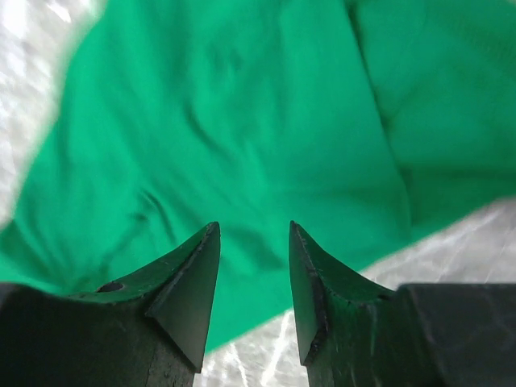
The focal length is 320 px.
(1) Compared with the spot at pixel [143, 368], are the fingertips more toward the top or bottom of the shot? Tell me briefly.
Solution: The fingertips are closer to the top edge than the spot at pixel [143, 368].
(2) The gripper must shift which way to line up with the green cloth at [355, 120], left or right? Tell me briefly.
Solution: Right, that's it.
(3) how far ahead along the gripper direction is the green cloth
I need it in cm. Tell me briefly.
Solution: The green cloth: 5.6 cm.
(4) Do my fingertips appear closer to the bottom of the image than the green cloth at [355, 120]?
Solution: Yes.
